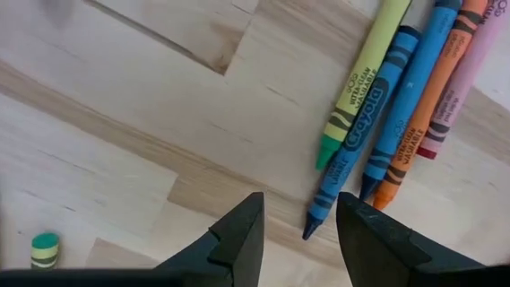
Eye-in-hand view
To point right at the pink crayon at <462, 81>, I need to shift six centimetres to the right and four centimetres up.
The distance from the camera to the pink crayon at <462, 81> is eleven centimetres.
